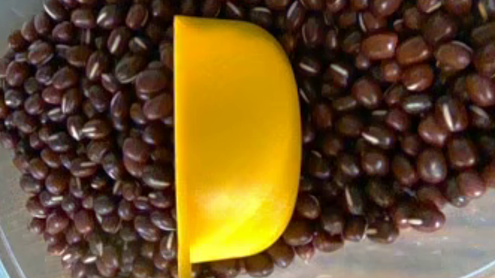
physical length of the yellow scoop (millimetres): 53
